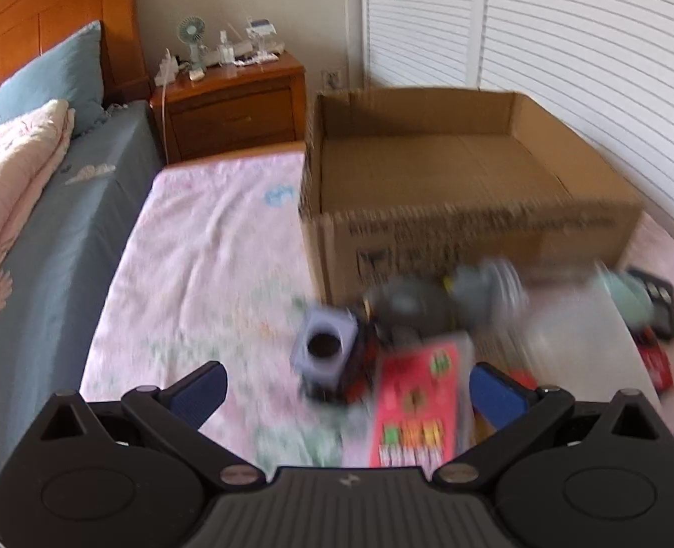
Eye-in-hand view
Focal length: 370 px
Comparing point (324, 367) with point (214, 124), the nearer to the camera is point (324, 367).
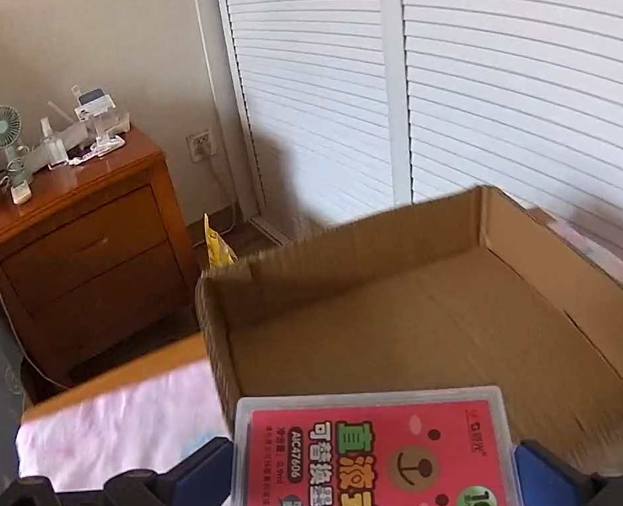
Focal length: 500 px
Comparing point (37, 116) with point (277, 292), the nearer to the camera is point (277, 292).
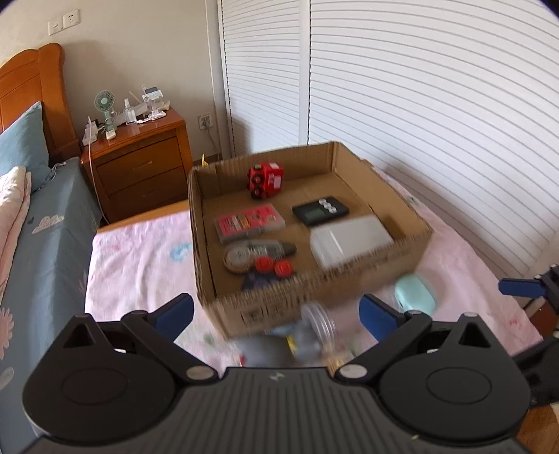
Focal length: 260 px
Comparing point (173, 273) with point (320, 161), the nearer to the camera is point (173, 273).
